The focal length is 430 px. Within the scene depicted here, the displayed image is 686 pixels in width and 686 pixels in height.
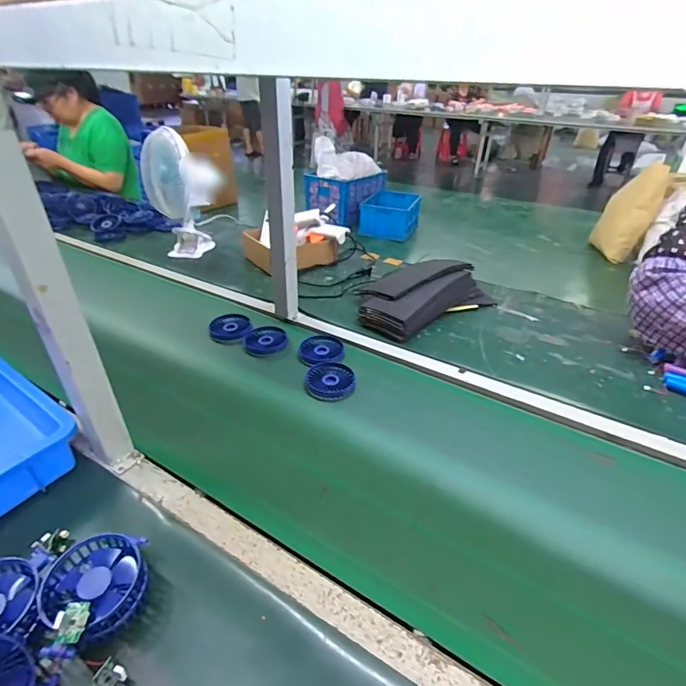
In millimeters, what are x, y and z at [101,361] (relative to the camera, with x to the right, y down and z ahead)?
(-313, 23, 555)

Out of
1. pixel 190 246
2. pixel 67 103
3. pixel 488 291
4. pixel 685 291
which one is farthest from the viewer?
pixel 67 103

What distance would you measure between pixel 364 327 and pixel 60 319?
0.56 metres

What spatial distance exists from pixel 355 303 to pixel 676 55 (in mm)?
854

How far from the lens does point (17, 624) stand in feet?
1.36

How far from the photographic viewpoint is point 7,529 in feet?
1.83

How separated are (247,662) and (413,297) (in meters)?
0.67

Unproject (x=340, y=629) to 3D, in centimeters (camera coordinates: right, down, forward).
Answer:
(-0.2, 28.9, 43.9)

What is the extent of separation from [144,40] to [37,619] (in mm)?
523

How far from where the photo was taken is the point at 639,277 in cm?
79.3

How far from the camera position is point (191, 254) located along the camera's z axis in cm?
123.3

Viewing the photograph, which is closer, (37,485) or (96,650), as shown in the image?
(96,650)

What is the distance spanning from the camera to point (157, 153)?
116.4 cm

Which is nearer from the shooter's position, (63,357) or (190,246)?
(63,357)

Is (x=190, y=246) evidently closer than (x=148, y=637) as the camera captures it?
No

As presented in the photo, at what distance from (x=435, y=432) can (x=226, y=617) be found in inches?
16.83

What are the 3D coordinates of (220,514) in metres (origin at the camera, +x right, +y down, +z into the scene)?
(-0.155, 0.216, 0.547)

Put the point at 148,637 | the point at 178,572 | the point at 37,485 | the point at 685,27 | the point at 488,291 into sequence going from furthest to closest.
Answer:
1. the point at 488,291
2. the point at 37,485
3. the point at 178,572
4. the point at 148,637
5. the point at 685,27

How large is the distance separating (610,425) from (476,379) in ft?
0.70

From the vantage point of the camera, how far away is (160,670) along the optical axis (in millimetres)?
426

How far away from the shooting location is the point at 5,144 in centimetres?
40.3

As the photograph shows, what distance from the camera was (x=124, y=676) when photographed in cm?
40.6

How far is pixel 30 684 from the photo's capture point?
15.15 inches
